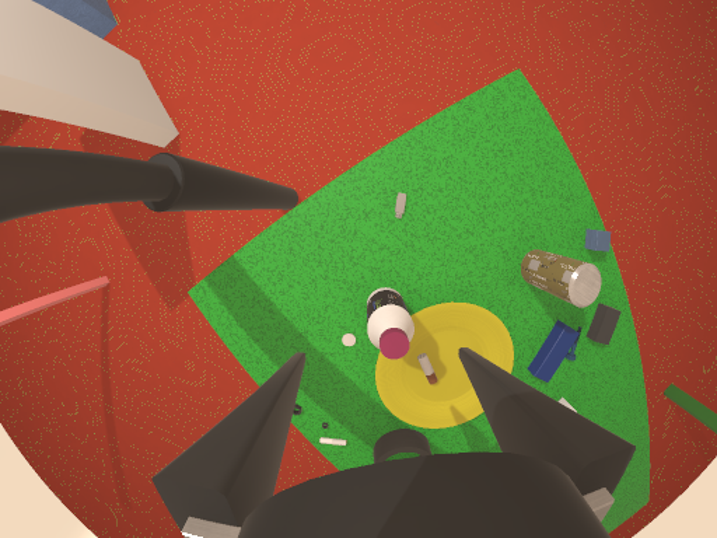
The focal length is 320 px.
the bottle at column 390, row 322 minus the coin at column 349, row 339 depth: -5.0 in
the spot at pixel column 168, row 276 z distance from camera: 51.7 in
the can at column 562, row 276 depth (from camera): 12.8 in
